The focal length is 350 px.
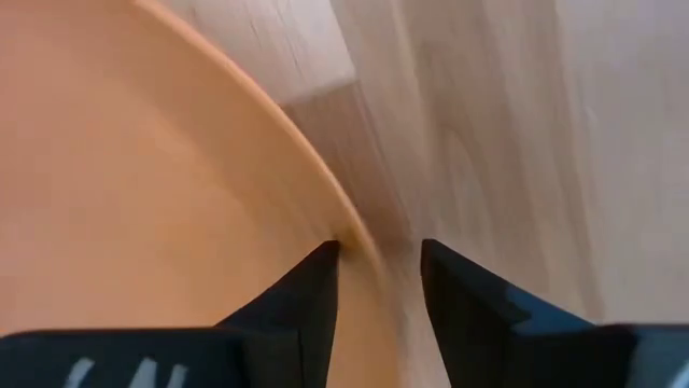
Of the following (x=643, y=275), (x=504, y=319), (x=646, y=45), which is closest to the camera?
(x=504, y=319)

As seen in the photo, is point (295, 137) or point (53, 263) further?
point (53, 263)

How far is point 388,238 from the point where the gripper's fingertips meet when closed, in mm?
6

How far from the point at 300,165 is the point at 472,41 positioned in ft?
0.19

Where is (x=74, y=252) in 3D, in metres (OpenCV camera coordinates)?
(-0.097, 0.020, 0.121)

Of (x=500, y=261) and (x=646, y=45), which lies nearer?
(x=646, y=45)

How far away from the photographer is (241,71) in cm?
9.7

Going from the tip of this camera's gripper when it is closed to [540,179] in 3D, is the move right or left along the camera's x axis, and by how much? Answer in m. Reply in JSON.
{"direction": "right", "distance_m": 0.044}

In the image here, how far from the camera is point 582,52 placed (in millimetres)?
86

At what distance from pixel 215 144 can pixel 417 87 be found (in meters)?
0.06

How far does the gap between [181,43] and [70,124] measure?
1.76 inches

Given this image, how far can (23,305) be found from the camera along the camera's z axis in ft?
0.43

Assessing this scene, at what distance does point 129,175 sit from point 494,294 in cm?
11.0

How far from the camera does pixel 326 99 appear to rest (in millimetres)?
99

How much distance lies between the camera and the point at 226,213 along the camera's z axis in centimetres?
11.1

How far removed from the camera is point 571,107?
0.299 feet

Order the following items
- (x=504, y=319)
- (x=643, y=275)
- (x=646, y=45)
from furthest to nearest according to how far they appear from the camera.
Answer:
1. (x=643, y=275)
2. (x=646, y=45)
3. (x=504, y=319)

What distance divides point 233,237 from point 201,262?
0.051 ft

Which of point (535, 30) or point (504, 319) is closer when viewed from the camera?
point (504, 319)

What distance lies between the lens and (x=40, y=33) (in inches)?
3.83

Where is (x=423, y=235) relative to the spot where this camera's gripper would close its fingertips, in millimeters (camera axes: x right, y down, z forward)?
(12, -6, 1)

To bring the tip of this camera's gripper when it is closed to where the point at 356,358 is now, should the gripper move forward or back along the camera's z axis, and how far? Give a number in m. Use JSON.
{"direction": "forward", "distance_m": 0.019}

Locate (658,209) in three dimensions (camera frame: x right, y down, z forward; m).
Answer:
(0.087, 0.004, 0.097)

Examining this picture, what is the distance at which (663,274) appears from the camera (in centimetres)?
10.4

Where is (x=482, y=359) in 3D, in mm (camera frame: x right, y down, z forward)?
(26, 32, 67)

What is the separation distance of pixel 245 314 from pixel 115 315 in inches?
3.89

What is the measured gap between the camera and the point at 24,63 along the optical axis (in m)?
0.10
